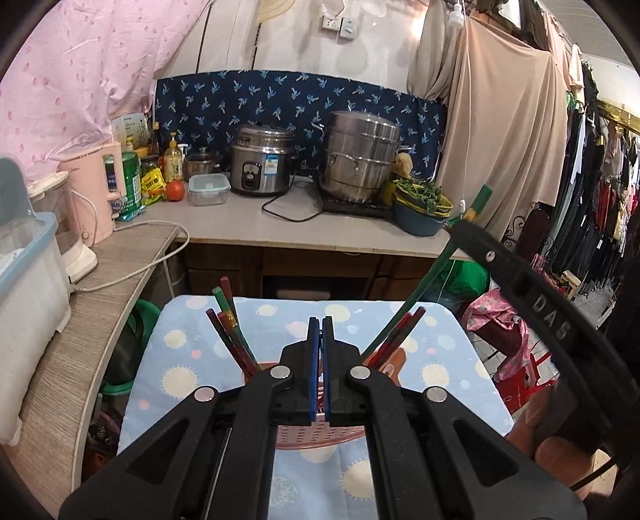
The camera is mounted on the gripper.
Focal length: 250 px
Is the blue spotted tablecloth near (x=440, y=348) more in the foreground than pixel (x=361, y=145)?
Yes
Is the counter near (x=279, y=228) more in the foreground than pixel (x=292, y=152)?
Yes
Give me the depth of pixel (x=277, y=172). Reply in plain English.
About 86.5 cm.
Depth of pixel (x=112, y=252) from the viewer? Reply in plain English.
Roughly 43.9 cm from the viewpoint.
Under 31 cm from the camera, pixel (x=393, y=309)?
No
Looking at this photo, is pixel (x=174, y=316) farther from the camera than pixel (x=500, y=98)?
No
Compute the norm of the vector from the counter near (x=279, y=228) to pixel (x=393, y=309). Reply in plain English.
I get 39.5 cm.
